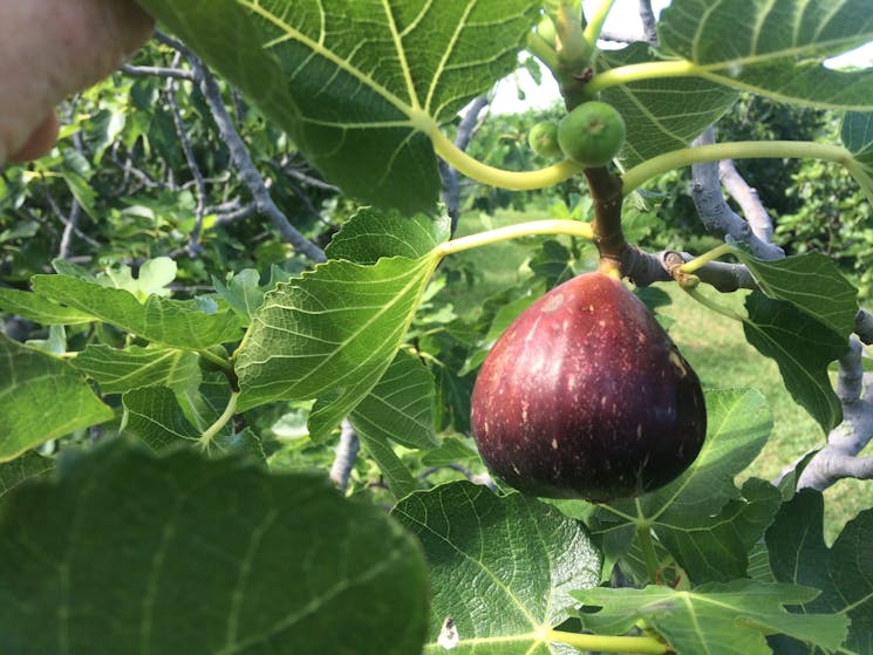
Prompt: how far away is the ripe purple fig at (587, 397) from the camera in this shot
Response: 10.5 inches

Prompt: Need depth of point (288, 314) from the camera.
Response: 11.8 inches

Prompt: what depth is the large green fig leaf at (341, 315) at
Response: 12.0 inches

Prompt: From this vantage point, how far off is the green unripe fig at (592, 134)?
Response: 9.8 inches

Prompt: For the log: distance between the ripe purple fig at (587, 397) and the green unripe fig at (592, 134)?
Response: 2.2 inches

Prompt: Let me check the distance from the large green fig leaf at (341, 315) to point (823, 279).
Response: 4.6 inches

Prompt: Which is closest to the camera between point (259, 72) and point (823, 279)?
Response: point (259, 72)

